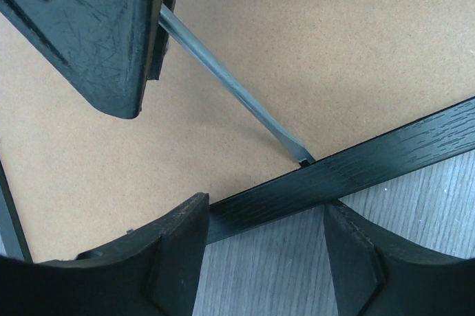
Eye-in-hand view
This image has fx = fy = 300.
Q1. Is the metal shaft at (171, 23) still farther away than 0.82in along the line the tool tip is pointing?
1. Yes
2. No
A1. 2

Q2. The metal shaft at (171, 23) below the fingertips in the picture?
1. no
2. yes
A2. 1

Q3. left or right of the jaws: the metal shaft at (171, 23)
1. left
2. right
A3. 1

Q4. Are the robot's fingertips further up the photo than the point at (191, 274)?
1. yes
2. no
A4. 1

